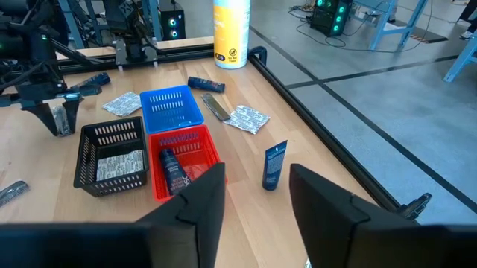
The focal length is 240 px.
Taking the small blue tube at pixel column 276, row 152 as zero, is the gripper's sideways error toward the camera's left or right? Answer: left
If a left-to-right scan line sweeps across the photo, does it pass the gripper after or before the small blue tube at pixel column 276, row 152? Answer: before
